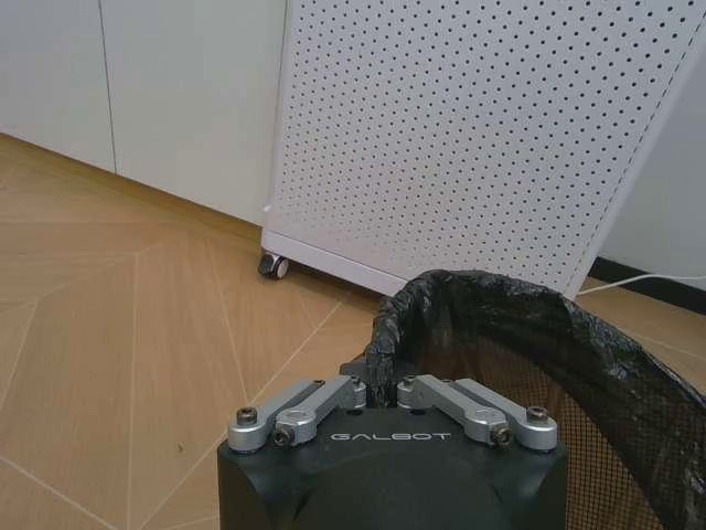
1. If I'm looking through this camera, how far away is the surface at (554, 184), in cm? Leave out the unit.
60.5
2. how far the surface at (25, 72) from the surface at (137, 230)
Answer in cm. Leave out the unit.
43.1
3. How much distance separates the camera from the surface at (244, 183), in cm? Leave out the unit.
85.6
